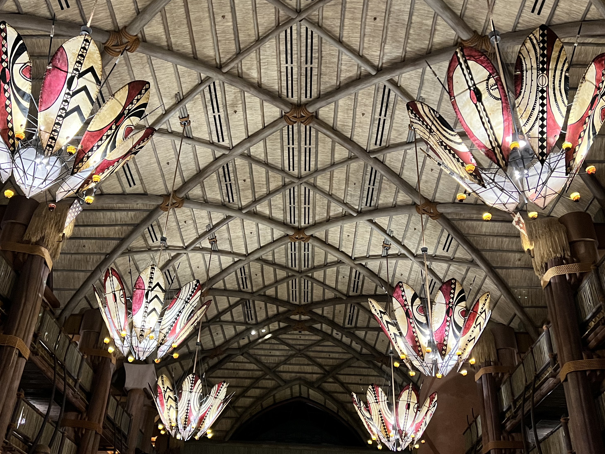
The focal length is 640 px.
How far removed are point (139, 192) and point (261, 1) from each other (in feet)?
27.1

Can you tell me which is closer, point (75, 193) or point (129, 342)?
point (75, 193)

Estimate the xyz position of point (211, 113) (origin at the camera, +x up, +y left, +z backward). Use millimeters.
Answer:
(3547, 2855, -19973)

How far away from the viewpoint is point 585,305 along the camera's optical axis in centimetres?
1672

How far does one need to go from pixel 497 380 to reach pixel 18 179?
19.1 meters

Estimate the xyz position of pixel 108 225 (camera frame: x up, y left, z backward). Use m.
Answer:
(0.04, 6.97, -22.86)

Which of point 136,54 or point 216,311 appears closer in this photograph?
point 136,54

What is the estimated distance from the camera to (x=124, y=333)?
50.9ft

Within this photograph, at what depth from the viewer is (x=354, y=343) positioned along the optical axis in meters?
34.5

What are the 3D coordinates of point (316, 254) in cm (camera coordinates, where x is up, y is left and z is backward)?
(-117, -61, -2759)

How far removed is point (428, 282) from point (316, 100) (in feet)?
27.9

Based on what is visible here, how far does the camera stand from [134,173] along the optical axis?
69.8 feet

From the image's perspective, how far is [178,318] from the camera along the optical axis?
650 inches

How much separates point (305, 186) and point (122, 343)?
32.2 feet

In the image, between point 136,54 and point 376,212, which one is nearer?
point 136,54

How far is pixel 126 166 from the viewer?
20.9 meters

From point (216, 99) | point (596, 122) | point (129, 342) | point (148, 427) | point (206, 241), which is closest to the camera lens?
point (596, 122)

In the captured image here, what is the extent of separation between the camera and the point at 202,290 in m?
21.8

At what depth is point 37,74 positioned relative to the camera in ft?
56.3

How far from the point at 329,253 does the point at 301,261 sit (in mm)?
1547

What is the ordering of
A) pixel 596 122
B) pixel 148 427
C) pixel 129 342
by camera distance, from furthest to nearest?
pixel 148 427
pixel 129 342
pixel 596 122

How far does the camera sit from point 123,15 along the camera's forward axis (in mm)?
16096

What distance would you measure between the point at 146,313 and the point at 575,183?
12.5 m
